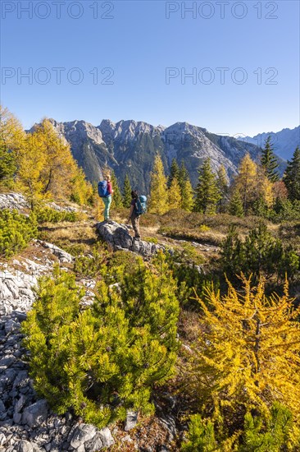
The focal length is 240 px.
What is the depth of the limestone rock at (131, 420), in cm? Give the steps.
Edges: (131, 411), (128, 431)
Real size ≈ 27.5 cm
Size in pixels = sqrt((131 - 128)^2 + (431 - 411)^2) = 20 px
Distance = focal length * real size / size in pixels = 240 * 27.5 / 20 = 330.0 cm
